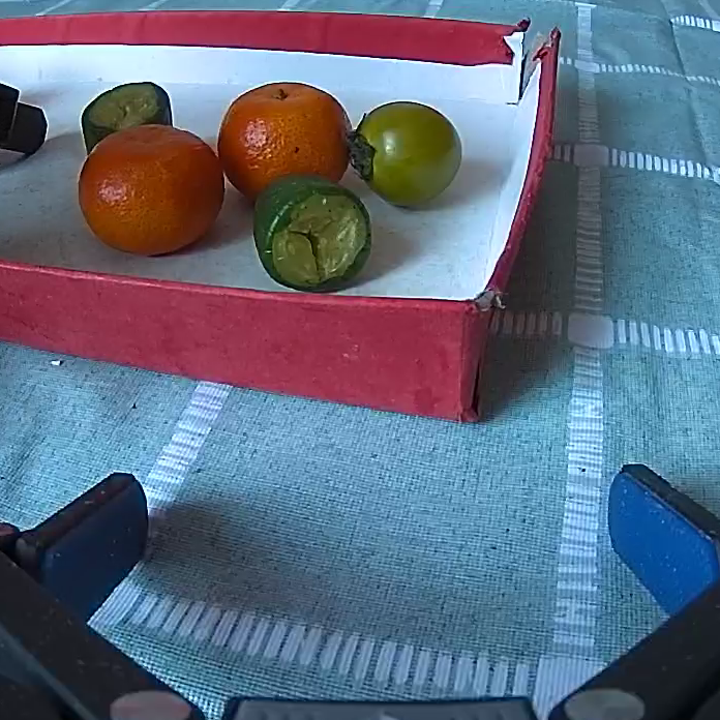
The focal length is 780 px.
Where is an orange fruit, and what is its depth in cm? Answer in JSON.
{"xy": [148, 189], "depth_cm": 21.1}
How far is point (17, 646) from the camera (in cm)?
6.3
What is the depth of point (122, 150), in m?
0.215
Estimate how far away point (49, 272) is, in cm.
17.1
